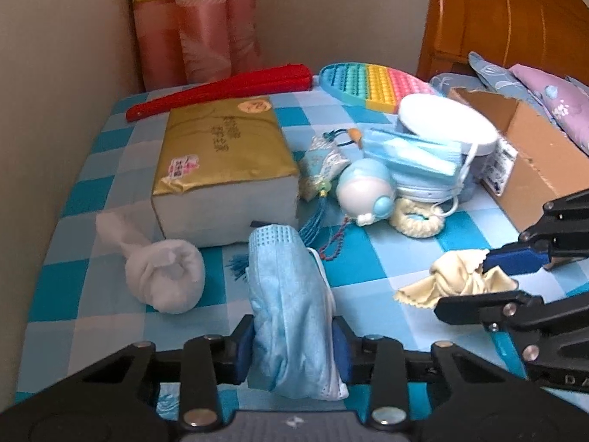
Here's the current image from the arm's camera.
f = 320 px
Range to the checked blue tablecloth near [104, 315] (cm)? 18.9 centimeters.
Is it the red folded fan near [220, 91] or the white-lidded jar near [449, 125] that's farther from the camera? The red folded fan.
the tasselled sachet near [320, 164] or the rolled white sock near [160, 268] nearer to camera The rolled white sock.
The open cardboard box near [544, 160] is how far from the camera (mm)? 317 millimeters.
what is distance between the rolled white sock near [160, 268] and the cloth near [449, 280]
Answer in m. 0.166 meters.
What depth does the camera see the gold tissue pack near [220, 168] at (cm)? 19.6 centimeters.
